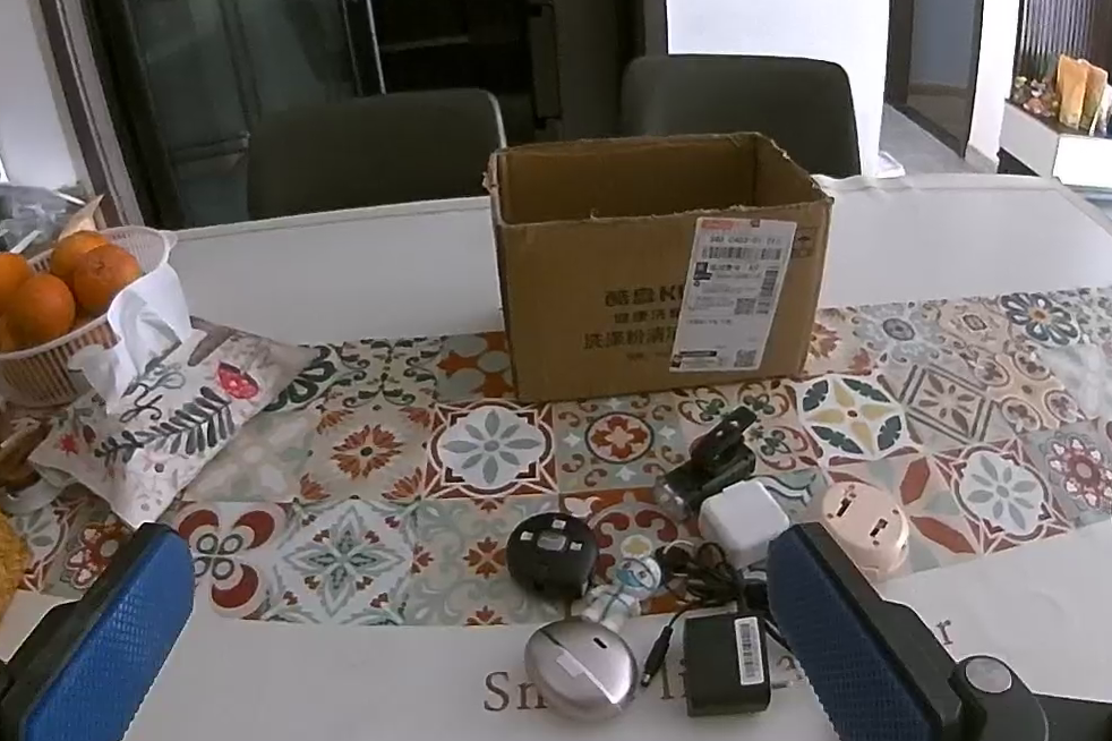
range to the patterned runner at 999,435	42 centimeters
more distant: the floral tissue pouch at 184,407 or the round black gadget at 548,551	the floral tissue pouch
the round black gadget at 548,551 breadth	5 centimeters
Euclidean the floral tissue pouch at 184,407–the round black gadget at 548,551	29 centimeters
